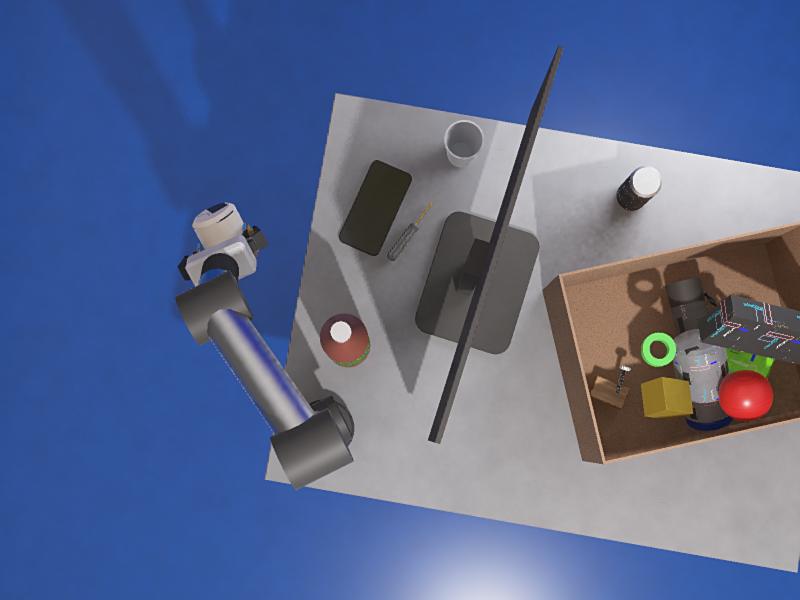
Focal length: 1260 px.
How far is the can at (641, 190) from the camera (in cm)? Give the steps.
True size ≈ 4.9 cm
Opposite edges: (628, 177), (649, 199)
Size in pixels = √((649 − 628)² + (199 − 177)²) = 30 px
Depth = focal length × true size / size in pixels = 1260 × 4.9 / 30 = 205.8 cm
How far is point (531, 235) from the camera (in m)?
2.176
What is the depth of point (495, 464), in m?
2.146
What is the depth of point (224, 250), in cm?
182.3
